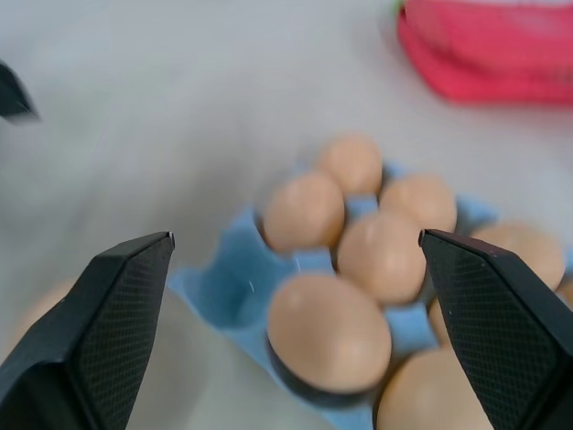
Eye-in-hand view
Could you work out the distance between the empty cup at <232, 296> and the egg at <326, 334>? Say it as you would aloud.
Six centimetres.

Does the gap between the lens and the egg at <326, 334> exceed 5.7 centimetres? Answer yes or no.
Yes.

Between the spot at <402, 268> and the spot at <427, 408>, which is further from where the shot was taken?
The spot at <402, 268>.

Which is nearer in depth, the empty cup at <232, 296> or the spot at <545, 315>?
The spot at <545, 315>.

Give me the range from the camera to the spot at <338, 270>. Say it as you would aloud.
Seventeen centimetres.

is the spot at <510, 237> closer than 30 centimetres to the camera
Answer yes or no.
Yes.

